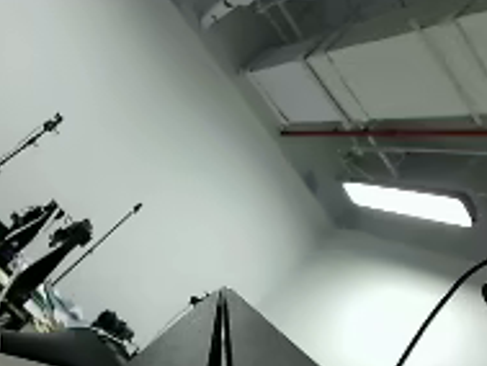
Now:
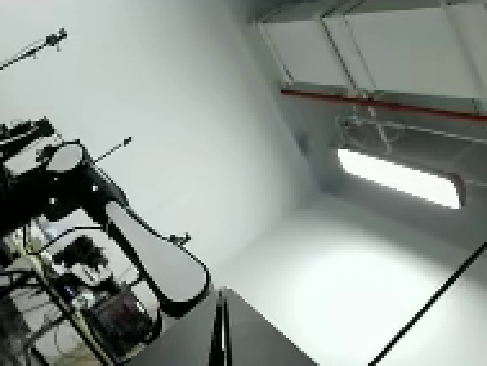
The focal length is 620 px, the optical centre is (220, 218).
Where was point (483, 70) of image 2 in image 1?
[468, 88]
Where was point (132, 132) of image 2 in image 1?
[142, 200]
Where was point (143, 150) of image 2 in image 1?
[155, 215]
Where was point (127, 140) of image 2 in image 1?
[137, 207]
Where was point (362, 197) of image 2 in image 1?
[376, 225]
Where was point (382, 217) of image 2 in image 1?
[400, 242]
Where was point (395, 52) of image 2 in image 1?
[381, 83]
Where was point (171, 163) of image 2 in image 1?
[183, 222]
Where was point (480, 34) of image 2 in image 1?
[458, 55]
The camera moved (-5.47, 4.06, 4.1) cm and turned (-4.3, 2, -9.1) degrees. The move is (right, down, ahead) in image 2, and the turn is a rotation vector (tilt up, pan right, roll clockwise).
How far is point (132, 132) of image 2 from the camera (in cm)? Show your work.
Match in image 1: (142, 200)
Lens distortion: small
Without the rotation = (142, 200) rotated by (4.3, -2, 9.1) degrees = (127, 139)
Shift in y = 139 - 132 = 7 px, too small to triangulate
Depth: about 460.2 cm
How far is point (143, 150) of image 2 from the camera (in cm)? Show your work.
Match in image 1: (155, 215)
Lens distortion: small
Without the rotation = (155, 215) rotated by (4.3, -2, 9.1) degrees = (138, 156)
Shift in y = 156 - 150 = 6 px, too small to triangulate
Depth: about 467.8 cm
